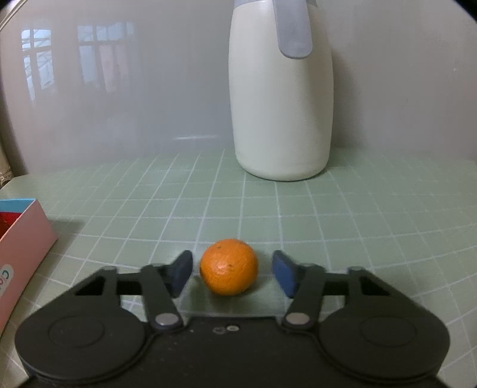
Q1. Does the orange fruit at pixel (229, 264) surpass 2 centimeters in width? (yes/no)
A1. yes

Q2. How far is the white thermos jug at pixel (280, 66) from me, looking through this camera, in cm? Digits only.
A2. 17.8

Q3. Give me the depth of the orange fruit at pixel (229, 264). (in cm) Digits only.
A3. 12.7

